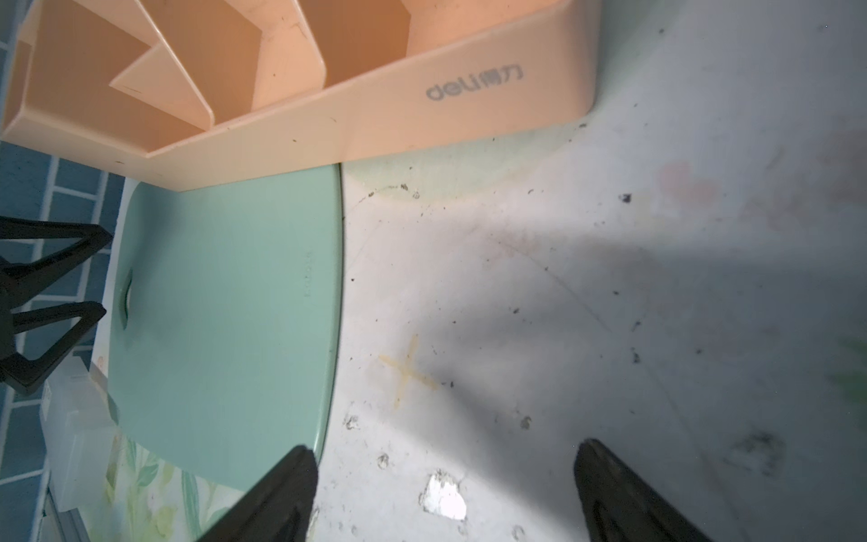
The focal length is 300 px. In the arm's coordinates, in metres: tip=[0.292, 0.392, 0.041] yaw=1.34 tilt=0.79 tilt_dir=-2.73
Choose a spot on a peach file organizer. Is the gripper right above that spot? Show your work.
Peach file organizer: pixel (375, 118)
Spot straight below the gripper: (468, 425)
Gap right in the image ≈ -0.022 m
Gap up in the image ≈ 0.108 m
Image right, in the arm's axes = (cos(yaw), sin(yaw)) = (cos(1.34), sin(1.34)) = (0.229, 0.973)
Image up, in the arm's axes = (-sin(yaw), cos(yaw)) = (-0.973, 0.229)
Move = gap right × image right + gap up × image up = -0.022 × (0.229, 0.973) + 0.108 × (-0.973, 0.229) = (-0.110, 0.003) m
Goal = tip + move = (0.292, 0.392) + (-0.110, 0.003) = (0.182, 0.395) m
Length of the move = √((-0.110)² + 0.003²) = 0.110 m
Lined up (within 0.02 m)? 0.110 ≥ 0.02, so no
